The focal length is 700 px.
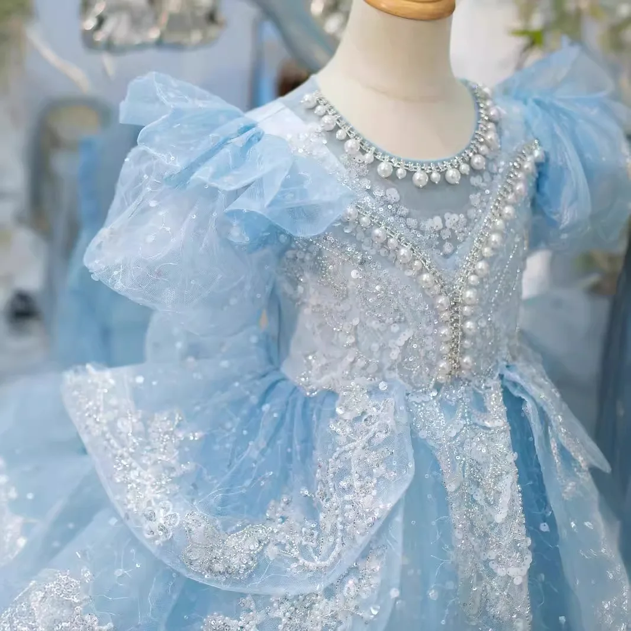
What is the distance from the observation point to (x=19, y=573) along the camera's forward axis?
2.17ft

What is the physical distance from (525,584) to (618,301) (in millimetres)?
500

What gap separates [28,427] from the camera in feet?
2.69

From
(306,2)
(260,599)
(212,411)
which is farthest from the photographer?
(306,2)

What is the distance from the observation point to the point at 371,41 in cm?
73

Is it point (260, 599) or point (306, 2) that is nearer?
point (260, 599)

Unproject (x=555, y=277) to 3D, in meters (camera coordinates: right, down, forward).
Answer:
(0.41, -0.06, 1.19)

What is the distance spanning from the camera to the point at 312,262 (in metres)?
0.72

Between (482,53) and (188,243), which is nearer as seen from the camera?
(188,243)

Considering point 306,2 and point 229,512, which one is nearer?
point 229,512

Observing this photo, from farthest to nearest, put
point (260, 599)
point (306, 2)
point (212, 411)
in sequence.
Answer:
point (306, 2) > point (212, 411) > point (260, 599)

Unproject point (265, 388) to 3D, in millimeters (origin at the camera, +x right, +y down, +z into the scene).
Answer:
(-55, 80, 776)

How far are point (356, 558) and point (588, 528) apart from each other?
0.85 feet

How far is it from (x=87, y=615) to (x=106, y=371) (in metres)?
0.26

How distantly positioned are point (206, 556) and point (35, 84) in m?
0.86

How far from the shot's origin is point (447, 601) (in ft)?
2.09

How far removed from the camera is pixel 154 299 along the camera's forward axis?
651mm

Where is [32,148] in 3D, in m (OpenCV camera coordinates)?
(-0.47, -0.28, 1.16)

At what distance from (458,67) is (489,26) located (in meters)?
0.08

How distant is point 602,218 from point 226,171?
0.49 meters

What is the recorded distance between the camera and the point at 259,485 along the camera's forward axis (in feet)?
2.28

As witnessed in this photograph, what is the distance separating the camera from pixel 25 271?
1230 mm

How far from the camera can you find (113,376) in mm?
773
